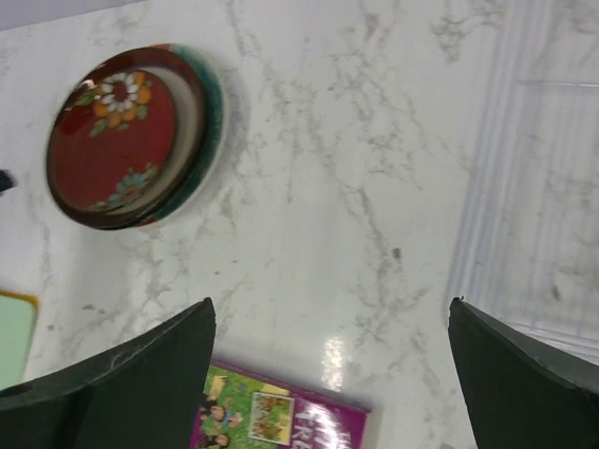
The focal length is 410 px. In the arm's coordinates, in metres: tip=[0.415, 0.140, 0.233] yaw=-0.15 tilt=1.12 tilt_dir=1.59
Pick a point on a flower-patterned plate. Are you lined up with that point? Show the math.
Flower-patterned plate: pixel (120, 129)
Where the gripper would land if lowered vertically: (413, 333)
Gap right in the image ≈ -0.287 m
Gap up in the image ≈ 0.212 m
Image right, in the arm's axes = (cos(yaw), sin(yaw)) = (cos(-0.15), sin(-0.15)) = (0.989, -0.149)
Image up, in the arm's axes = (-sin(yaw), cos(yaw)) = (0.149, 0.989)
Move = gap right × image right + gap up × image up = -0.287 × (0.989, -0.149) + 0.212 × (0.149, 0.989) = (-0.252, 0.252) m
Goal = tip + move = (0.415, 0.140) + (-0.252, 0.252) = (0.163, 0.392) m
Distance to move = √((-0.252)² + 0.252²) = 0.356 m
Lined up (within 0.02 m)? 0.356 ≥ 0.02, so no
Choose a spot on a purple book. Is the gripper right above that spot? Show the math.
Purple book: pixel (273, 444)
Where the gripper would land if lowered vertically: (413, 333)
Gap right in the image ≈ -0.119 m
Gap up in the image ≈ -0.092 m
Image right, in the arm's axes = (cos(yaw), sin(yaw)) = (cos(-0.15), sin(-0.15)) = (0.989, -0.149)
Image up, in the arm's axes = (-sin(yaw), cos(yaw)) = (0.149, 0.989)
Move = gap right × image right + gap up × image up = -0.119 × (0.989, -0.149) + (-0.092) × (0.149, 0.989) = (-0.131, -0.073) m
Goal = tip + move = (0.415, 0.140) + (-0.131, -0.073) = (0.284, 0.067) m
Distance to move = √((-0.131)² + (-0.073)²) = 0.150 m
Lined up (within 0.02 m)? 0.150 ≥ 0.02, so no
